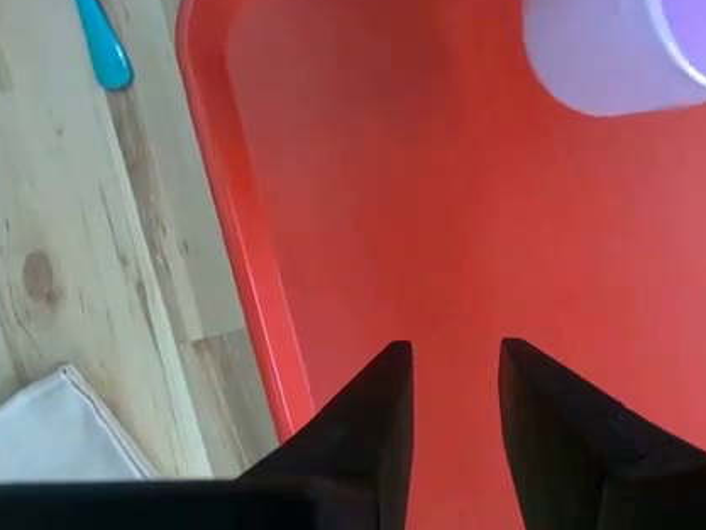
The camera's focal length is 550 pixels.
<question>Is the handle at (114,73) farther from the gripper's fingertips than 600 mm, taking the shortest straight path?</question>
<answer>No</answer>
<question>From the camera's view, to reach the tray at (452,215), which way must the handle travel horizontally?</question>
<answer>right</answer>
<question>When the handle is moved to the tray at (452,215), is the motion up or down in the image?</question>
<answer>down</answer>
